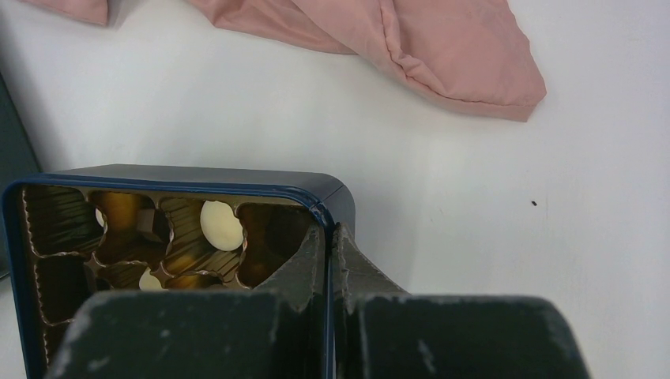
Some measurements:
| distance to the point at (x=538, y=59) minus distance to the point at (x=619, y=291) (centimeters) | 5.1 |
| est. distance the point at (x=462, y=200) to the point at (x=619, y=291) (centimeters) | 13.5 |
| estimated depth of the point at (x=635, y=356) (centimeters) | 24.9 |
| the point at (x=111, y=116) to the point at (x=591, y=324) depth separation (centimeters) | 6.6 |
